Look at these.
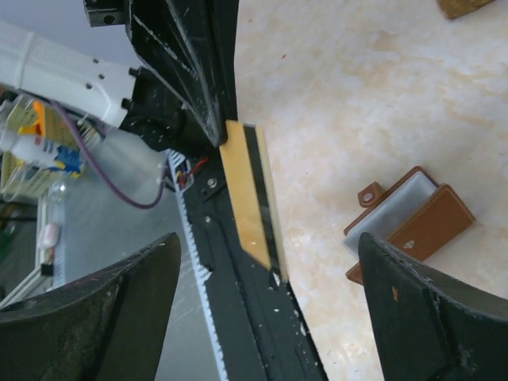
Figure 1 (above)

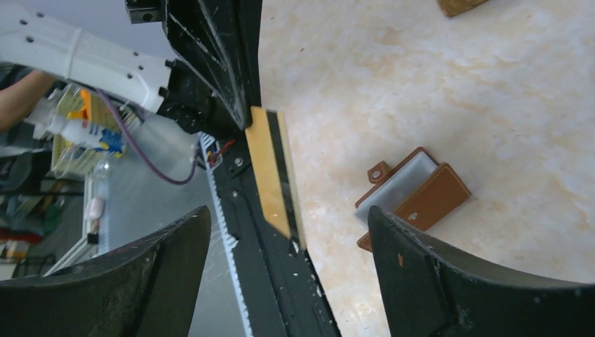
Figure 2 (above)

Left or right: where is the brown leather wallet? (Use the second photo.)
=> right
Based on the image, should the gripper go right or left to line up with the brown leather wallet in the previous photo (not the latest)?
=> right
